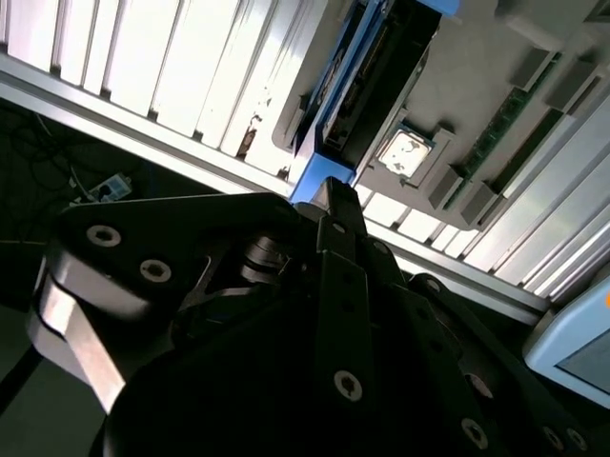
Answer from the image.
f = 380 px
[request] Can you tell how far pixel (133,228) is from the camera? Round it.
[reply] 8 centimetres
[request] For this photo, is pixel (380,209) or pixel (19,406) closer to the camera?
[reply] pixel (380,209)
[request] Which of pixel (445,197) or pixel (73,202) is the shorter distance from the camera?
[reply] pixel (445,197)
